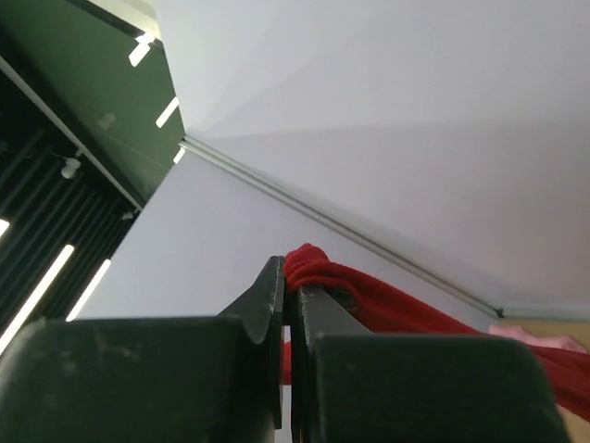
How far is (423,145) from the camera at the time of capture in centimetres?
51.5

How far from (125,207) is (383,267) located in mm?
2594

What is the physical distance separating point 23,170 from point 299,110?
2.34 meters

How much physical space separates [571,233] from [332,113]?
39.1 centimetres

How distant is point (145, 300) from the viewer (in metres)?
0.82

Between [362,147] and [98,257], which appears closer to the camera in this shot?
[362,147]

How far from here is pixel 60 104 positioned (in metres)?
2.22

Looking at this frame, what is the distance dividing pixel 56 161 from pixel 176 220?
2.01m

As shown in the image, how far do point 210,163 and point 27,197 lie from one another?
2028mm

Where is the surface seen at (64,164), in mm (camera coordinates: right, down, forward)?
(-1488, -367, 2322)

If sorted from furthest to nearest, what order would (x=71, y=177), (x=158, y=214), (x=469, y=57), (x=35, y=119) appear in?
(x=71, y=177) → (x=35, y=119) → (x=158, y=214) → (x=469, y=57)

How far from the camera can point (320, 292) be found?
0.10m

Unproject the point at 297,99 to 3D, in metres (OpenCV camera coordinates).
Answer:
(0.004, -0.190, 0.566)

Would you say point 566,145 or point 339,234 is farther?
point 339,234

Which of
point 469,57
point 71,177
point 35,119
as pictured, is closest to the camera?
point 469,57

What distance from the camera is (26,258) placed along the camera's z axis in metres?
2.47

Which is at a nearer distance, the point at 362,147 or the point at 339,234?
the point at 362,147

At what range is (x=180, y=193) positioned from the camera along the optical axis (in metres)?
0.88

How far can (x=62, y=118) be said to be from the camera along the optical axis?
2235 mm

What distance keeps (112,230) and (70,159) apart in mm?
769

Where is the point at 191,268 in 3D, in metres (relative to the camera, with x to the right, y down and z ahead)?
(-0.244, 0.110, 0.854)

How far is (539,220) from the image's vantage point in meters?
0.53

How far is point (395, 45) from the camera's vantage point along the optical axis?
39.5 centimetres
